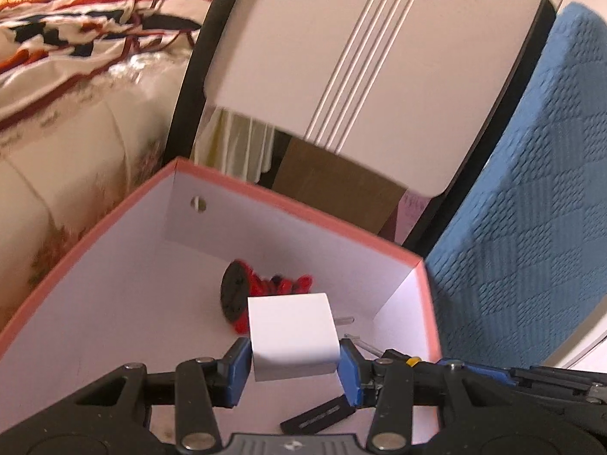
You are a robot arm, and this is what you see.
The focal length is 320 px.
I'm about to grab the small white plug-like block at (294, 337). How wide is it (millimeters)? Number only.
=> 39
